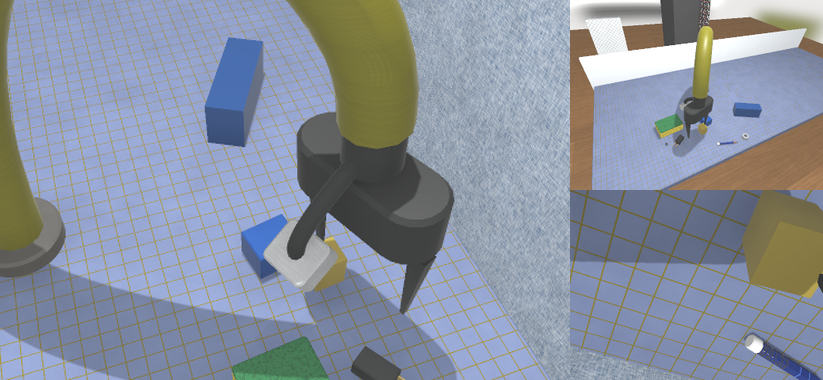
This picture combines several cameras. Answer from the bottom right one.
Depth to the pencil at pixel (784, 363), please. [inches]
7.9 inches
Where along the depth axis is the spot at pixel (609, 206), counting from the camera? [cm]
13.8 centimeters
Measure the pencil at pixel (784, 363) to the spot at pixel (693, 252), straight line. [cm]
11.0 centimeters
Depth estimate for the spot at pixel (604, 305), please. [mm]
185 millimeters
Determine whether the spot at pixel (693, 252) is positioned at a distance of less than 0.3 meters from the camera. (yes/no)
yes
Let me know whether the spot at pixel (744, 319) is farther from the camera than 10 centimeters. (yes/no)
yes
